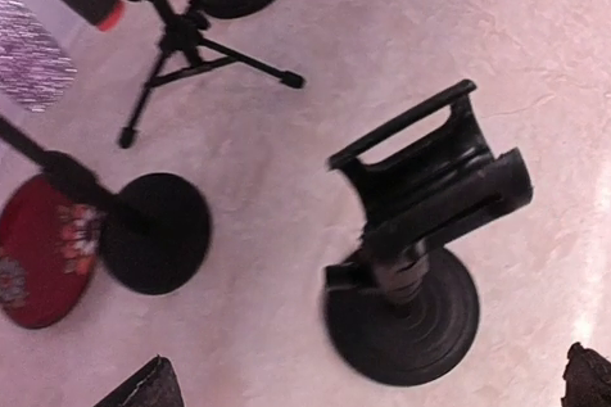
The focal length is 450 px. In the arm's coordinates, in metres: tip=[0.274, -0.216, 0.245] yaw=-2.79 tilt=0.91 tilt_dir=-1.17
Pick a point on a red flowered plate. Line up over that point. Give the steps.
Red flowered plate: at (45, 242)
Where the gripper would land: (397, 372)
Gap right in the picture ≈ -0.337 m
Gap up in the picture ≈ 0.099 m
Picture right, in the arm's axes = (cos(yaw), sin(yaw)) = (cos(-2.79), sin(-2.79)) = (-0.939, -0.344)
Picture up, in the arm's axes = (-sin(yaw), cos(yaw)) = (0.344, -0.939)
Move = gap right * picture right + gap up * picture up = -0.337 * (-0.939, -0.344) + 0.099 * (0.344, -0.939) = (0.350, 0.023) m
Target = tip + move = (0.274, -0.216) + (0.350, 0.023) = (0.624, -0.193) m
Distance to move = sqrt(0.350^2 + 0.023^2) = 0.351 m
Lined up already (within 0.02 m)? 0.351 >= 0.02, so no
